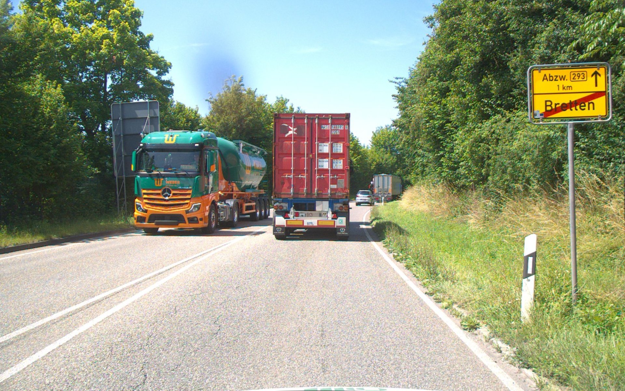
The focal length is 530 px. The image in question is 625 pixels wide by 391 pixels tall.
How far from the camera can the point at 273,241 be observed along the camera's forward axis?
1591cm

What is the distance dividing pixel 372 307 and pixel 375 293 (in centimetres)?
96

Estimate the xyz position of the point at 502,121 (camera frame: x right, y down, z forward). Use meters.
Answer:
(5.12, -1.88, 14.56)

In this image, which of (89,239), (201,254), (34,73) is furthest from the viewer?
(34,73)

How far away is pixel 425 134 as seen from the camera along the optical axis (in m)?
24.3

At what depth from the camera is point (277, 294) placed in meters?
7.68

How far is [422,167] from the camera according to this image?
35.8 metres

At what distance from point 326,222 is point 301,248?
7.41ft

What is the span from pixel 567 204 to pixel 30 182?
1810cm

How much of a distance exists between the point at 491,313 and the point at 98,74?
27.1 metres

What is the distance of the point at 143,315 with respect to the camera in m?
6.40

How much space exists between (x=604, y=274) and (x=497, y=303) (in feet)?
9.47

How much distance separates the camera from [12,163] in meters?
19.7

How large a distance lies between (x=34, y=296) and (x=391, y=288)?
17.4 ft

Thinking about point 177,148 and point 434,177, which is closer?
point 177,148

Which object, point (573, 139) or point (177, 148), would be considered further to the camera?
point (177, 148)

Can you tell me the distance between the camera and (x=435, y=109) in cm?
2237

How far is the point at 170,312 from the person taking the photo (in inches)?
258

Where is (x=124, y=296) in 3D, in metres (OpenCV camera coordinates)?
(-2.78, 1.42, 7.58)

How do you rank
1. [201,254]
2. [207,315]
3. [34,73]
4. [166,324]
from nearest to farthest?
[166,324] → [207,315] → [201,254] → [34,73]

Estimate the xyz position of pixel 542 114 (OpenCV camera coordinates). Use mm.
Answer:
(2843, -936, 6647)

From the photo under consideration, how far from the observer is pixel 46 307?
678 cm

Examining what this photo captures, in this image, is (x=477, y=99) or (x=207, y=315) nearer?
(x=207, y=315)
